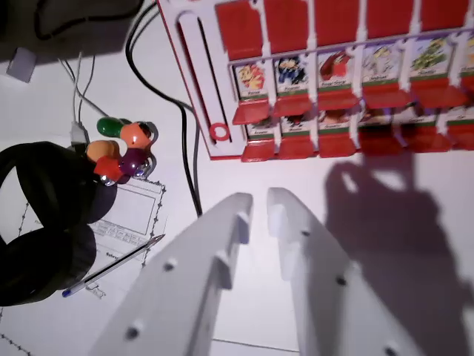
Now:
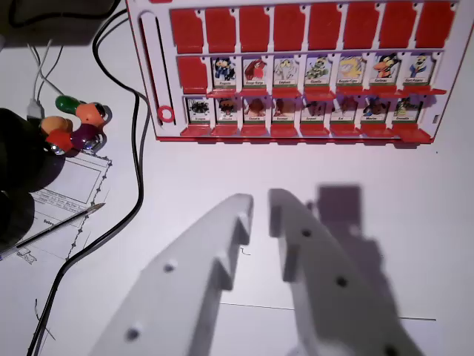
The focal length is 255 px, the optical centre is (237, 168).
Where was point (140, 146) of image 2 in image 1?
[193, 166]
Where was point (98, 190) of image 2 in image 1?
[156, 219]
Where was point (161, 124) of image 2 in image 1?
[214, 143]
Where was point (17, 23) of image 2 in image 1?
[44, 35]
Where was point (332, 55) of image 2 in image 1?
[456, 34]
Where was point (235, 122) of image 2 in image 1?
[307, 132]
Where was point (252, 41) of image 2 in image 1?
[333, 30]
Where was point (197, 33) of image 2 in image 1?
[254, 30]
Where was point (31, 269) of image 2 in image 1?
[101, 303]
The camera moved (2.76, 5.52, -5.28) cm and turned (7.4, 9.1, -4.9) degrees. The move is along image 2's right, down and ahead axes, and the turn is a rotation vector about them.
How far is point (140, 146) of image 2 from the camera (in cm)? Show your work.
In image 1: (193, 166)
Lens distortion: small
Corrected for the turn = (193, 166) rotated by (-7.4, -9.1, 4.9) degrees = (148, 194)
Disparity in y = 194 - 146 = 48 px
Pixels from centre = 194 - 168 = 26 px
Depth = (focal length · move down - pixels from centre · move ahead) / disparity = (255 · 5.52 - 26 · (-5.28)) / 48 = (1407.6 - (-137.28)) / 48 = 1544.88 / 48 = 32.2 cm
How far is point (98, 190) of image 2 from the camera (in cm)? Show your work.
In image 1: (156, 219)
Lens distortion: small
Corrected for the turn = (156, 219) rotated by (-7.4, -9.1, 4.9) degrees = (99, 249)
Disparity in y = 249 - 190 = 59 px
Pixels from centre = 249 - 168 = 81 px
Depth = (focal length · move down - pixels from centre · move ahead) / disparity = (255 · 5.52 - 81 · (-5.28)) / 59 = (1407.6 - (-427.68)) / 59 = 1835.28 / 59 = 31.1 cm
